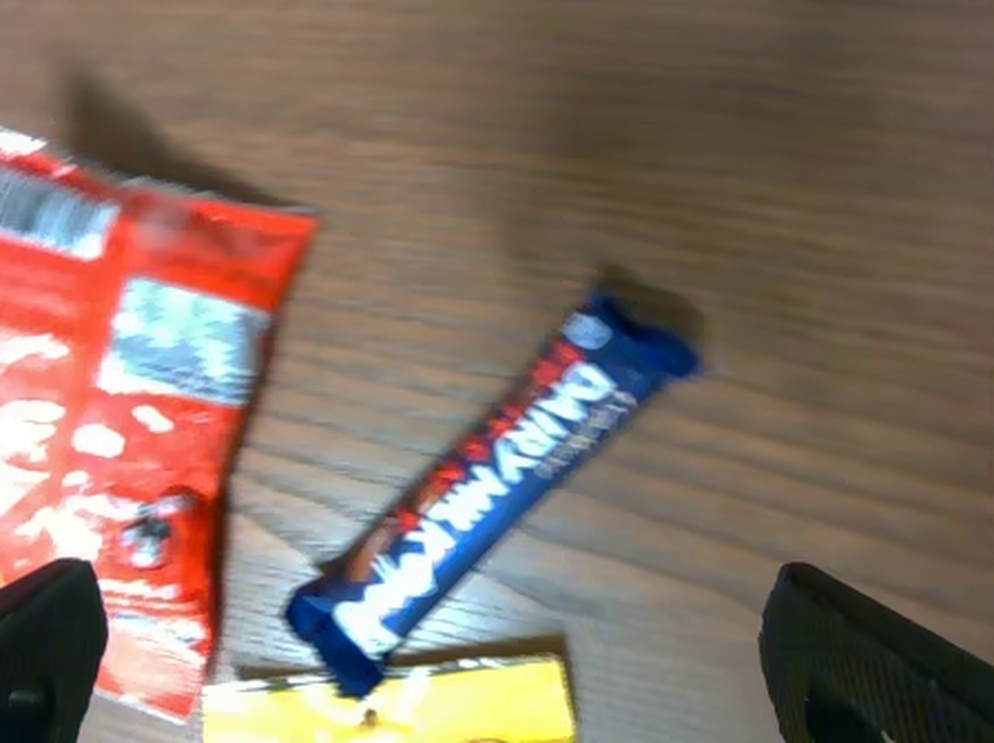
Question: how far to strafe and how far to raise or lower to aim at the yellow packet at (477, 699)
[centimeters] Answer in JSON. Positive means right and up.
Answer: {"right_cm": 1.6, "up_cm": -12.5}

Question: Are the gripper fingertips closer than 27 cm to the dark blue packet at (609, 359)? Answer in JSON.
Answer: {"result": true}

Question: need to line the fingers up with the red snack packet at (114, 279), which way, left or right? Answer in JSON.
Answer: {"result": "left"}

